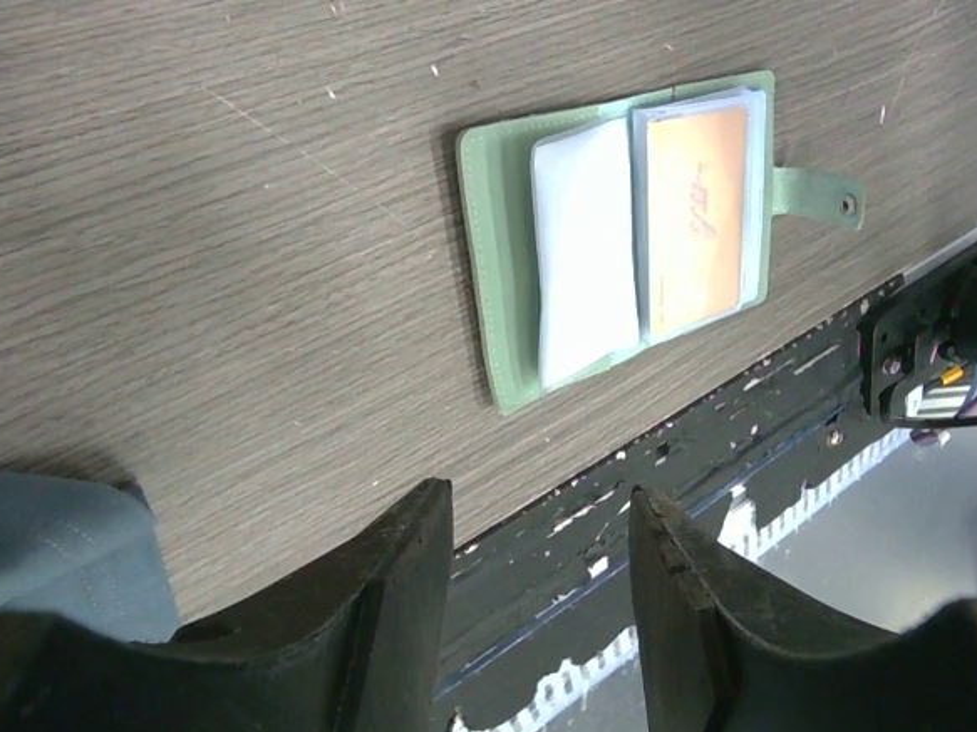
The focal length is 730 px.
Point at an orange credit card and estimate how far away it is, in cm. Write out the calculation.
Position in the image: (694, 171)
Edges: (697, 114), (697, 322)
Span in the image = 322 - 114 = 208 px
True span ≈ 8.5 cm
Distance from the camera = focal length × true span / span in the image = 730 × 8.5 / 208 = 29.8 cm
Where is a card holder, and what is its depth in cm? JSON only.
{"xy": [813, 193], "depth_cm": 33.0}
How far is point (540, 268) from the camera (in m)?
0.252
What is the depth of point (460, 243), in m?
0.251
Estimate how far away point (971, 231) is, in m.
0.456
